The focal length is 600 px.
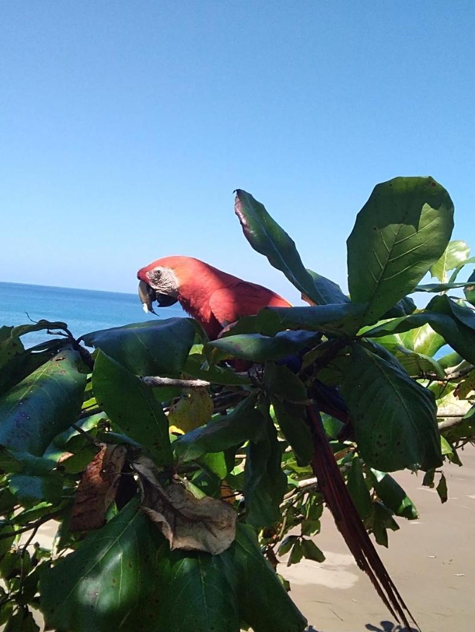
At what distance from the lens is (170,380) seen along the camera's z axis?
0.85 meters

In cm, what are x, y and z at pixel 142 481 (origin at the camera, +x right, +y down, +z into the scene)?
(-11, 19, 69)

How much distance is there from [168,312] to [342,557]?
2.65 m

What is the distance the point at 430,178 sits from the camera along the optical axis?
2.23 feet

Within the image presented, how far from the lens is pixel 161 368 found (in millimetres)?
664

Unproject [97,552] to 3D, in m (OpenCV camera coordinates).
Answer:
(-0.15, 0.26, 0.66)

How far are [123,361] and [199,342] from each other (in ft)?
1.45

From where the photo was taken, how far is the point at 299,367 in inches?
34.5

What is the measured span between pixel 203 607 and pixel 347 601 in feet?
13.1

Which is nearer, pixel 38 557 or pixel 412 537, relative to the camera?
pixel 38 557

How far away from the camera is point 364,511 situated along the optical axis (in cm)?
164

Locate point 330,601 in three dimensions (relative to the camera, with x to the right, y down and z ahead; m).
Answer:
(0.66, 2.01, 4.16)

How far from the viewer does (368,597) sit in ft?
13.9

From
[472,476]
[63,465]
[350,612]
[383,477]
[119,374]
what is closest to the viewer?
[119,374]

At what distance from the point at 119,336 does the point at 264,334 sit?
169 mm

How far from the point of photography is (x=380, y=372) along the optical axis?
76 cm

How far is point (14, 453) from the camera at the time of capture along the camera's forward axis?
23.5 inches

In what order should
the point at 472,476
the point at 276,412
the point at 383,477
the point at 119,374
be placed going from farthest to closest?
the point at 472,476 → the point at 383,477 → the point at 276,412 → the point at 119,374

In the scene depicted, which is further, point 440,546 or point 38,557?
point 440,546

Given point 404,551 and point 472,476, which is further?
point 472,476

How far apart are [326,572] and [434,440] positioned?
4.44 m

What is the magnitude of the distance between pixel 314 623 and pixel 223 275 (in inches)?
104

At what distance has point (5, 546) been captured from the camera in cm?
150
